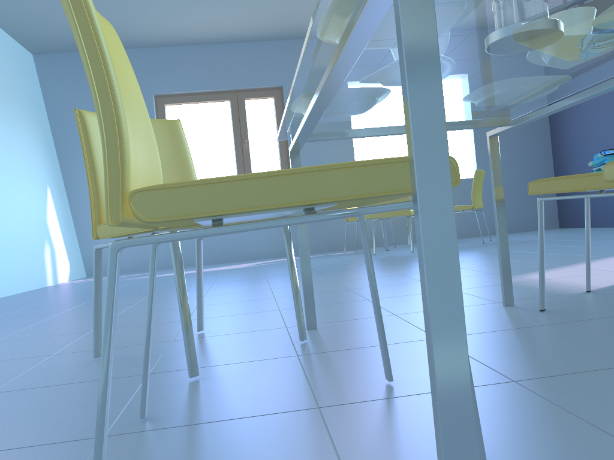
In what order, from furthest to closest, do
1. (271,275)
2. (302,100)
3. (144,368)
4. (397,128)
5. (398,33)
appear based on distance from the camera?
(271,275) → (397,128) → (302,100) → (144,368) → (398,33)

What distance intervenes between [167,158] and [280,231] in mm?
4510

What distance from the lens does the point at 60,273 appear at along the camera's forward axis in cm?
522

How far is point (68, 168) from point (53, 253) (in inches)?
48.0

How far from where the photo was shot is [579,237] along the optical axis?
4543mm

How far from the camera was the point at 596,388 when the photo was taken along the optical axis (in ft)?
2.85

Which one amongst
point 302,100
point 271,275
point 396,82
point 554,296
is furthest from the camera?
point 271,275

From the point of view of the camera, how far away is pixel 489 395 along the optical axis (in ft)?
2.90

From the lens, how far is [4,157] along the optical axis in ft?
14.8

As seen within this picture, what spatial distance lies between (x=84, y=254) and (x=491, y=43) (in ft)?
18.9

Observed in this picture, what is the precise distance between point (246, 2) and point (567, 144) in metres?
3.96

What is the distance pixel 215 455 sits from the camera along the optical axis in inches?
29.5

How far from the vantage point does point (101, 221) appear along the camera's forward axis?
4.71 ft

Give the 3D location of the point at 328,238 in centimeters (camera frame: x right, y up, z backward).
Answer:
(26, -9, -620)

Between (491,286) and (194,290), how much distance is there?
1734mm

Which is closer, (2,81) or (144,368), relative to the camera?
(144,368)

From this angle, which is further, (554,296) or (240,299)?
(240,299)

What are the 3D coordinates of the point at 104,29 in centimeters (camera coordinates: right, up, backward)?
(-31, 31, -81)

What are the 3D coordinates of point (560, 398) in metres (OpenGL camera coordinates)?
(0.40, -0.27, -0.84)

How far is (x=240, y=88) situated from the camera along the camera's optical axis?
6108 mm

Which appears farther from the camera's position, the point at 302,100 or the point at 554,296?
the point at 554,296

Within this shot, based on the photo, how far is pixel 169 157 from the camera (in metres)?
1.64

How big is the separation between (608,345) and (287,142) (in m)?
5.34
